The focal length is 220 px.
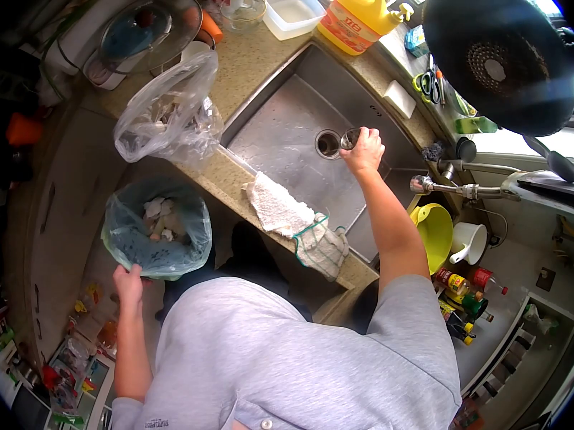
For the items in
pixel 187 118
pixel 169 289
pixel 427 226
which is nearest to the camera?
pixel 187 118

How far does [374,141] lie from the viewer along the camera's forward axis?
1.674 feet

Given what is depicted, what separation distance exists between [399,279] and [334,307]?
0.360 m

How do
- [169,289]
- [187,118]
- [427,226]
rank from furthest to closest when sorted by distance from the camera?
[427,226]
[169,289]
[187,118]

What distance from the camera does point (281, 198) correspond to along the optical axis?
1.677ft

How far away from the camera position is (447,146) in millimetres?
583

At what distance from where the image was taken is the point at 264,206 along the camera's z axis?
0.500m

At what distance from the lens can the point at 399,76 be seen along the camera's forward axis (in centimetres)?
48.2

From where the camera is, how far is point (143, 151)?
32.4 centimetres

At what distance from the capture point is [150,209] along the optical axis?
0.581m

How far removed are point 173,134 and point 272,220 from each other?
29.1 centimetres

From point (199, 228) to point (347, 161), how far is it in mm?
404

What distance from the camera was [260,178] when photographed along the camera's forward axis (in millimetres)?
486

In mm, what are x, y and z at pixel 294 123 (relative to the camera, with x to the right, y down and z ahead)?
(25, -311, 707)

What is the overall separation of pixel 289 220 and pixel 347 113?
0.698 meters

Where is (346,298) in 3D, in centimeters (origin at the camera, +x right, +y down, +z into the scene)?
(17.9, 24.9, 61.1)

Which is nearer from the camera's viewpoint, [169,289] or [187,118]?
[187,118]

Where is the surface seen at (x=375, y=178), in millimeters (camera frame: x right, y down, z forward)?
(202, -83, 475)

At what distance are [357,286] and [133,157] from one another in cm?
64.8

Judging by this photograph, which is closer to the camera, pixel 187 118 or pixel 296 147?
pixel 187 118

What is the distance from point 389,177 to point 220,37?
3.872 ft

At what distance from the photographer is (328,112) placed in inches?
28.15
